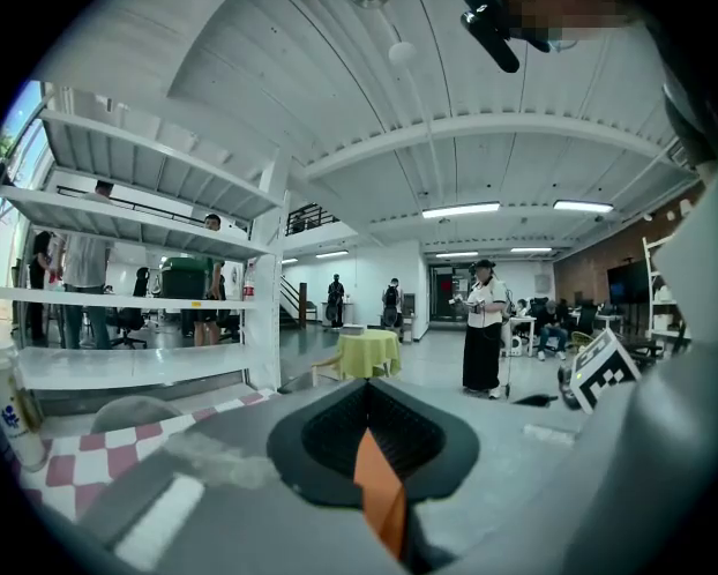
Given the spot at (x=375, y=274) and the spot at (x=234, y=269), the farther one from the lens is the spot at (x=375, y=274).
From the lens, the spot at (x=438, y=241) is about 467 cm away.
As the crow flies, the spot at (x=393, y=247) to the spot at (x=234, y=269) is 403 cm.
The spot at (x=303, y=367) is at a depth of 226 cm.
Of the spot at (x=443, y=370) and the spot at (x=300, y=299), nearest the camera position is the spot at (x=443, y=370).
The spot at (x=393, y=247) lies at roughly 466 cm from the camera.
